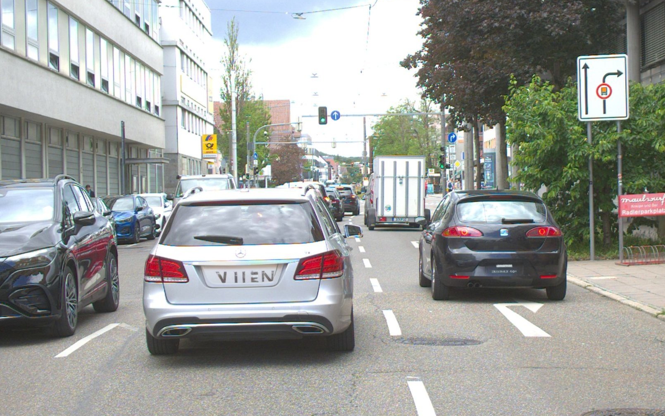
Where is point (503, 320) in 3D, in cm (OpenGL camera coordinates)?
(188, -123, -1562)

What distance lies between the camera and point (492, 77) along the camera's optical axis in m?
41.0

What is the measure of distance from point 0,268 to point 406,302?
5707mm

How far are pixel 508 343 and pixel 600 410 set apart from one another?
3886 millimetres

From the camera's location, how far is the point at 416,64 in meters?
53.1

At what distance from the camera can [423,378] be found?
11.2 meters

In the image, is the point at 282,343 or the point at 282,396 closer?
the point at 282,396

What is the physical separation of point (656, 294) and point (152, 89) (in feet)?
175

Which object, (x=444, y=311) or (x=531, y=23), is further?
(x=531, y=23)

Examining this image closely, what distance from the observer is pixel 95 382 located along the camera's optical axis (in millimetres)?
11207

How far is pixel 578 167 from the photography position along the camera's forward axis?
26219 millimetres

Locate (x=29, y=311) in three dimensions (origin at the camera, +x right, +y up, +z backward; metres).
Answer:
(-3.08, -1.05, -14.44)

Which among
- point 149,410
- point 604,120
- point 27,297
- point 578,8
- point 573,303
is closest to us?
point 149,410

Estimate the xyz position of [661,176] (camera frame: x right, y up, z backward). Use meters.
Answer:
(6.06, 0.57, -25.99)

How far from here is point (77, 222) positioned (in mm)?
15773

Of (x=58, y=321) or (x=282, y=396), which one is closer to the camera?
(x=282, y=396)

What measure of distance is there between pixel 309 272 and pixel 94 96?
42.6 m

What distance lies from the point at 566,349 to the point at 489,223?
4.80 metres

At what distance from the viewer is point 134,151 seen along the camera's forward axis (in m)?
67.9

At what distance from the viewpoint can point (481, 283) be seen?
1733cm

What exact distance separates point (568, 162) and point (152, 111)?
4377cm

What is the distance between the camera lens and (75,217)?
51.8ft

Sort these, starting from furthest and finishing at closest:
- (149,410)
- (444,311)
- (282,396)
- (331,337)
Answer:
(444,311)
(331,337)
(282,396)
(149,410)
